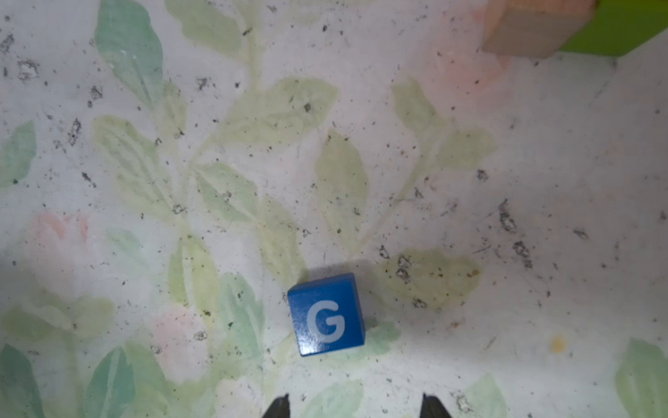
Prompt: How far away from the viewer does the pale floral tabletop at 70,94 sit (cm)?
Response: 16.7 cm

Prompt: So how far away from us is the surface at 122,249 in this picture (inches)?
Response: 6.4 in

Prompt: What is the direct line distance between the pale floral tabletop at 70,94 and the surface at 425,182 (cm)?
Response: 17.9 cm

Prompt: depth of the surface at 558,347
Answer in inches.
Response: 5.1 in

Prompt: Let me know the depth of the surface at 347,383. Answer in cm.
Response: 14.5 cm

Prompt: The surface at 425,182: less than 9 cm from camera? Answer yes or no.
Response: No

